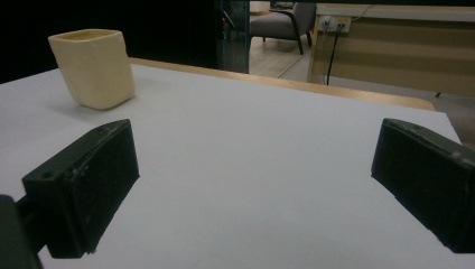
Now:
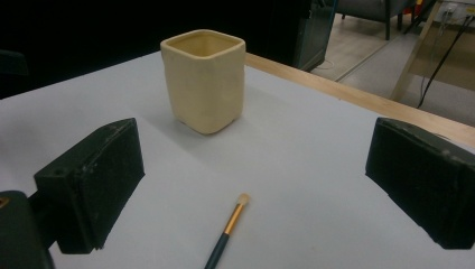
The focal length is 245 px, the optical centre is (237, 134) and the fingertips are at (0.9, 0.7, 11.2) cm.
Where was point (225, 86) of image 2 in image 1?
[107, 64]
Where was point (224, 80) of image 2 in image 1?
[106, 60]
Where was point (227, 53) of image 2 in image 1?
[104, 38]
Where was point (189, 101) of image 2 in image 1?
[81, 81]
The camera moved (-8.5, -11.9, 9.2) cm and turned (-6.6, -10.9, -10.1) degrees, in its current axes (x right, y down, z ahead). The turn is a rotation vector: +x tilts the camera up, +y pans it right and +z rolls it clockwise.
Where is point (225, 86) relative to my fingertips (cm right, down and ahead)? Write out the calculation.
Match in image 1: (107, 64)
Lens distortion: small
With the camera's turn undone = (107, 64) rotated by (6.6, 10.9, 10.1) degrees = (173, 21)
Shift in y = 21 - 86 = -65 px
Pixels from centre = 21 - 134 = -113 px
Depth = (focal length * move down - pixels from centre * move ahead) / shift = (245 * (-11.9) - (-113) * 9.2) / (-65) = (-2915.5 - (-1039.6)) / (-65) = -1875.9 / (-65) = 28.9 cm
Right of the camera = (x - centre x) * depth / focal length = (225 - 237) * 28.9 / 245 = -1.4 cm
Down from the camera = (y - centre y) * depth / focal length = (86 - 134) * 28.9 / 245 = -5.7 cm
Offset = (right, down, depth) - fingertips = (-1.4, -5.7, 28.9) - (0.9, 0.7, 11.2) = (-2.3, -6.4, 17.7) cm
If I closed now, would that point be between the fingertips? no
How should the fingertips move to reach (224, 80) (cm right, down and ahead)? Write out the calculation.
Match in image 1: (106, 60)
Lens distortion: small
With the camera's turn undone = (106, 60) rotated by (6.6, 10.9, 10.1) degrees = (173, 17)
Shift in y = 17 - 80 = -63 px
Pixels from centre = 17 - 134 = -117 px
Depth = (focal length * move down - pixels from centre * move ahead) / shift = (245 * (-11.9) - (-117) * 9.2) / (-63) = (-2915.5 - (-1076.4)) / (-63) = -1839.1 / (-63) = 29.2 cm
Right of the camera = (x - centre x) * depth / focal length = (224 - 237) * 29.2 / 245 = -1.5 cm
Down from the camera = (y - centre y) * depth / focal length = (80 - 134) * 29.2 / 245 = -6.4 cm
Offset = (right, down, depth) - fingertips = (-1.5, -6.4, 29.2) - (0.9, 0.7, 11.2) = (-2.4, -7.1, 18.0) cm
If I closed now, would that point be between the fingertips? no
